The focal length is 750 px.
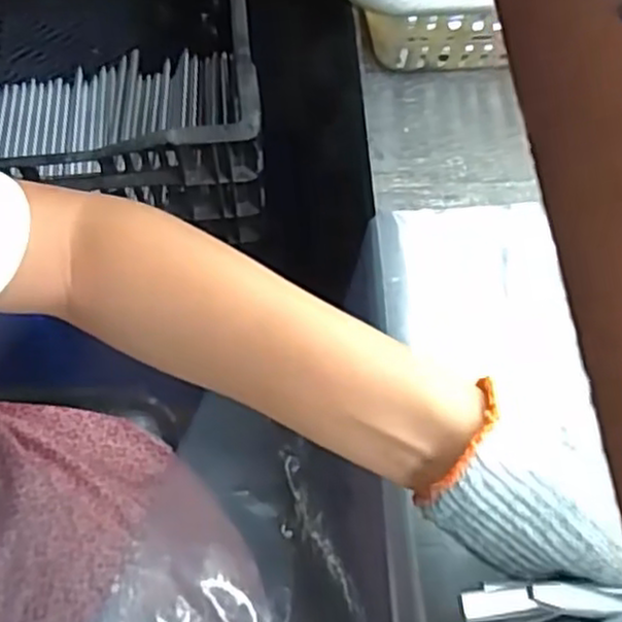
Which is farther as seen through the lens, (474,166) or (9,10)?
(9,10)

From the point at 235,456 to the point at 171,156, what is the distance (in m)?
0.24

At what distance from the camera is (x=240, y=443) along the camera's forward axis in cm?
59.4

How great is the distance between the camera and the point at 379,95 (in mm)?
477

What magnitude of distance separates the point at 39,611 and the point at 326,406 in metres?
0.26

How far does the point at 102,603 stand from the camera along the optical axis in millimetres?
462

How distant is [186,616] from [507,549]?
268 millimetres

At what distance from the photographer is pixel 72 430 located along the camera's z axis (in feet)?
2.02

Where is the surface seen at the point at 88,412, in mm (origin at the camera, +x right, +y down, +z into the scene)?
(-185, 82, 620)

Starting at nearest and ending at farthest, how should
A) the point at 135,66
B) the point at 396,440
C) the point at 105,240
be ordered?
the point at 396,440
the point at 105,240
the point at 135,66

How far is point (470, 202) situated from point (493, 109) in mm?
69

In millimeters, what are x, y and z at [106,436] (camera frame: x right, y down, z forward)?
(-168, 101, 618)

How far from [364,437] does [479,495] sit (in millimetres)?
50

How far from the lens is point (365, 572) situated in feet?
1.68

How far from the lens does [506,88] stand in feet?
1.55

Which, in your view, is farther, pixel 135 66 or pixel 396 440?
pixel 135 66

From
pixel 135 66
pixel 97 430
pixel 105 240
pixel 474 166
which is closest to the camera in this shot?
pixel 105 240

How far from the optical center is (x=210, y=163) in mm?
590

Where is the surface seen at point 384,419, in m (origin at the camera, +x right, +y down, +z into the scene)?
(0.027, 0.040, 0.292)

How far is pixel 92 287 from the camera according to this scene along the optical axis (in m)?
0.33

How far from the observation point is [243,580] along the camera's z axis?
52.9 cm

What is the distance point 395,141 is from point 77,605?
33.8 cm
